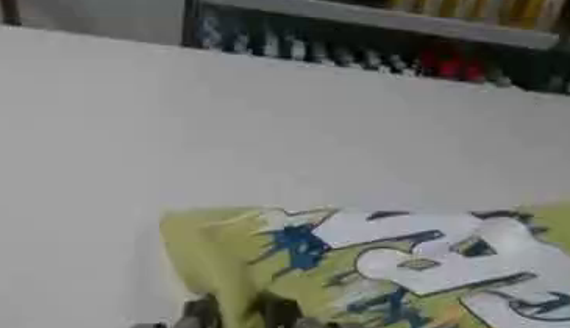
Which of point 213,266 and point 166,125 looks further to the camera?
point 166,125

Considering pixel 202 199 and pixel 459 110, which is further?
pixel 459 110

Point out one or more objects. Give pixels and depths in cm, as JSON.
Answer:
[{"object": "cloth", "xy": [444, 299], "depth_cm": 26.6}]

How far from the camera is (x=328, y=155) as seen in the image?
395 millimetres

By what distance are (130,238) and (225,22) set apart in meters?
1.295

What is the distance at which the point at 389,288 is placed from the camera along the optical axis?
0.874 feet

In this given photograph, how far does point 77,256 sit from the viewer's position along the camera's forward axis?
0.785 feet

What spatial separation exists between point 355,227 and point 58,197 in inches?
6.79

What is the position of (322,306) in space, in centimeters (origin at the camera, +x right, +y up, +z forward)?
(1.7, -6.7, 24.5)

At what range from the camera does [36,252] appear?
236mm

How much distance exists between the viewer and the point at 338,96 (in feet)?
1.684

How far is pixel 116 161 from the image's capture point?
0.325m

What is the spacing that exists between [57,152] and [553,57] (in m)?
1.391

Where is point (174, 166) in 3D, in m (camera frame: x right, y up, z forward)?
(-0.074, -0.002, 0.334)

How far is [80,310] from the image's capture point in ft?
0.691

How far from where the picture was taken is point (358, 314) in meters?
0.245

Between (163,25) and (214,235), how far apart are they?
1641mm

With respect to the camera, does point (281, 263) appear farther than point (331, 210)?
No
